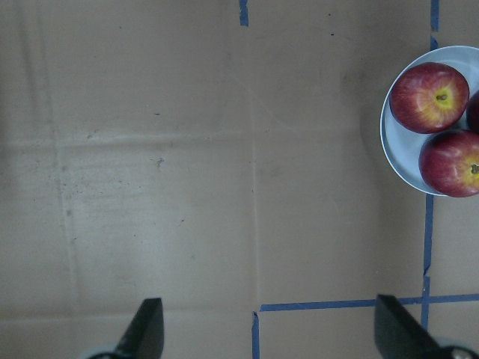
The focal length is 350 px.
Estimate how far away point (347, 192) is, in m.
0.46
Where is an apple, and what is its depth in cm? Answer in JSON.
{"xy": [429, 95], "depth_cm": 36.8}
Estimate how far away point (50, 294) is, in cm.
47.3
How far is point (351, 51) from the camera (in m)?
0.43
